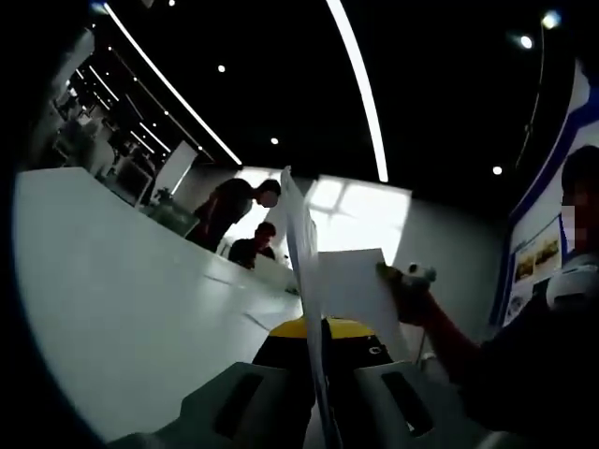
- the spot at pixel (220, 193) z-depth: 62.4 inches
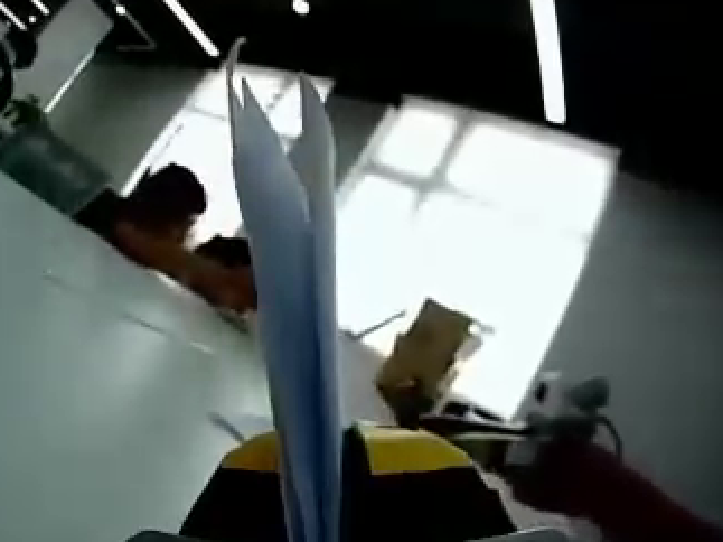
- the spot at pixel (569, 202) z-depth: 107.9 inches
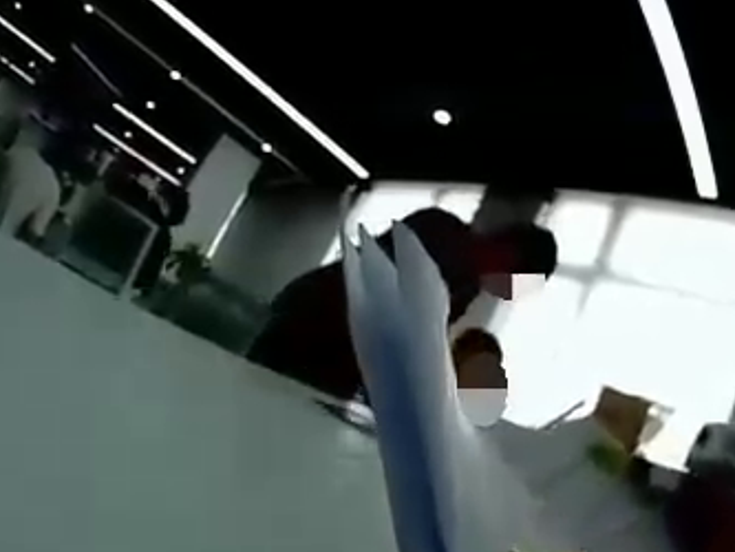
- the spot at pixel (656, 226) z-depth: 106.4 inches
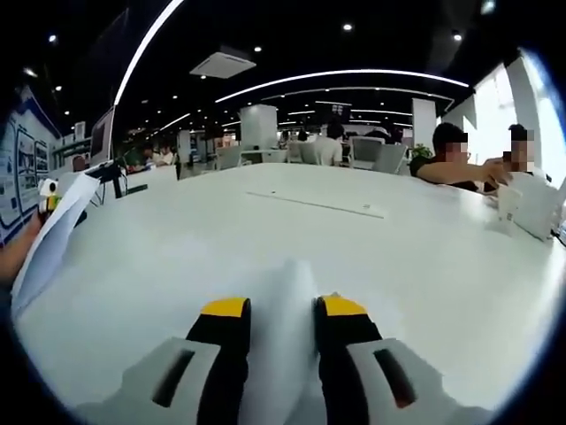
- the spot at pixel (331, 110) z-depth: 96.8 inches
